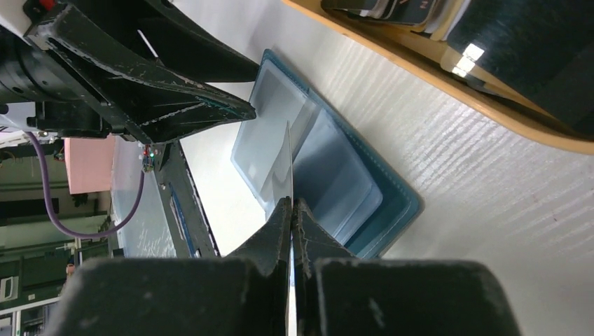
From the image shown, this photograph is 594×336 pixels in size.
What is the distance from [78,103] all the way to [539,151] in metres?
0.48

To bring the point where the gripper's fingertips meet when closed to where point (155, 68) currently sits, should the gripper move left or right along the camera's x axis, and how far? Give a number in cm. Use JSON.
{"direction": "left", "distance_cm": 8.3}

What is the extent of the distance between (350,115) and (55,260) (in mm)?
5352

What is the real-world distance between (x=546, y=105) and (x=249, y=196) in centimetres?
21.6

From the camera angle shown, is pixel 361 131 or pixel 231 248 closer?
pixel 361 131

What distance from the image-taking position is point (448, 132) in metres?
0.13

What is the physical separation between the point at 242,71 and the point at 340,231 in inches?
5.58

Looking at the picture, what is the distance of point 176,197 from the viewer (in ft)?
1.38

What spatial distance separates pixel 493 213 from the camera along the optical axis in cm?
11.7

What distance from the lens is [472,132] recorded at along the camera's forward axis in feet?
0.40

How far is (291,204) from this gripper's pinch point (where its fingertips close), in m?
0.02

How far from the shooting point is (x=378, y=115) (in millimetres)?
157

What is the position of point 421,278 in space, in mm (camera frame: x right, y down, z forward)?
(14, 12, 33)

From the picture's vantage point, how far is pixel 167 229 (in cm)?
45.8

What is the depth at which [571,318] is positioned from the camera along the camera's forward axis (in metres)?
0.10

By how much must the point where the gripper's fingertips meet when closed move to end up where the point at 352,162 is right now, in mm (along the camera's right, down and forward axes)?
(33, -20, 17)

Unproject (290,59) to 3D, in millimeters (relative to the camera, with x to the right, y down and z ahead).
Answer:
(-4, -77, 213)

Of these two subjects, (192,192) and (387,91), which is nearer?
(387,91)

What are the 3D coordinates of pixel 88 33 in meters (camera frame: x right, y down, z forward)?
(-0.108, -0.071, 0.157)

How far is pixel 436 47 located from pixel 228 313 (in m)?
0.12

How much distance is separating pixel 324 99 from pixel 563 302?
14.3cm

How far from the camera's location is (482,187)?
0.12m

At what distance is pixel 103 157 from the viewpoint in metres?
0.90

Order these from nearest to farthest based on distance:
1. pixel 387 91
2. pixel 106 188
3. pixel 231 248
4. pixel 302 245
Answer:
pixel 302 245 → pixel 387 91 → pixel 231 248 → pixel 106 188

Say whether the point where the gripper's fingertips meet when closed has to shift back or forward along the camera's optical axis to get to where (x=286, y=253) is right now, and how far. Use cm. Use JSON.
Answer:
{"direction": "back", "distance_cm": 6.5}

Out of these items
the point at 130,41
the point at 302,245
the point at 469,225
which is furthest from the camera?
the point at 130,41

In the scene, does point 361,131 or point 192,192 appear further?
point 192,192
